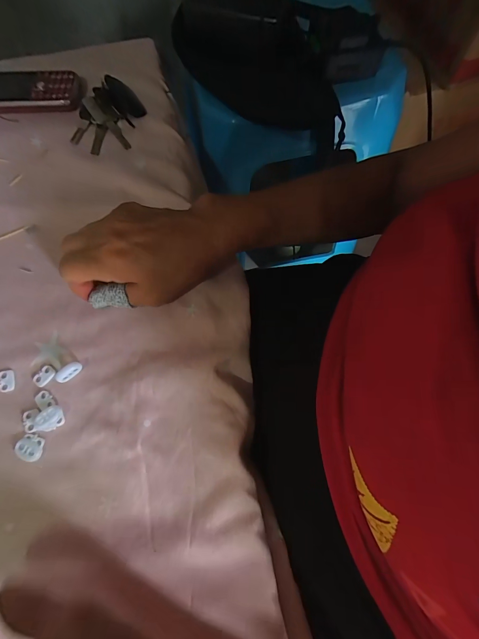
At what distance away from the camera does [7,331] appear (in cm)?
28.3

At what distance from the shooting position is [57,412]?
25.7 centimetres

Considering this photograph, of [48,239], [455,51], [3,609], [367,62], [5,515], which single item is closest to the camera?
[3,609]

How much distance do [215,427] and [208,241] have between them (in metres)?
0.152

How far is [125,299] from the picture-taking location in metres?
0.265

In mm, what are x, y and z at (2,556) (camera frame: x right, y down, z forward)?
(-174, 174, 228)

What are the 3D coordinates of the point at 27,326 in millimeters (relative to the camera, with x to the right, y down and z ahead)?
(-196, 6, 285)

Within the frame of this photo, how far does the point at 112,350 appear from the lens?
27.8cm

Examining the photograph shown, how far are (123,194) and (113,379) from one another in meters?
0.189

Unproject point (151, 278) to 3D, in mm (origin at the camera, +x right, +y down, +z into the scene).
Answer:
(-71, -33, 250)

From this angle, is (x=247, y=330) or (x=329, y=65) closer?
(x=247, y=330)

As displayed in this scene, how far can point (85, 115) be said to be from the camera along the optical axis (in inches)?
14.00

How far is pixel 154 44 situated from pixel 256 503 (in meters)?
0.536

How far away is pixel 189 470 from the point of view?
0.806ft

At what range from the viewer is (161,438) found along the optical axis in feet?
0.834

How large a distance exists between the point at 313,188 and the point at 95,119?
265 mm

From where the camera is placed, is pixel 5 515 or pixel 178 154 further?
pixel 178 154

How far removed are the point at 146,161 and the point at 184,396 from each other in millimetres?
250

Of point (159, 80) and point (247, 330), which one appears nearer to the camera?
point (247, 330)

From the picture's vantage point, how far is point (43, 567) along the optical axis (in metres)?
0.225

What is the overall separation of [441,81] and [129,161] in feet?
1.823

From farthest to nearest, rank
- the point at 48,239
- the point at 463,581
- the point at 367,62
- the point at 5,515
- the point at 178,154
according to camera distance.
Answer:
the point at 367,62, the point at 178,154, the point at 48,239, the point at 5,515, the point at 463,581

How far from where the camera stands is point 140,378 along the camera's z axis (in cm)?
26.3
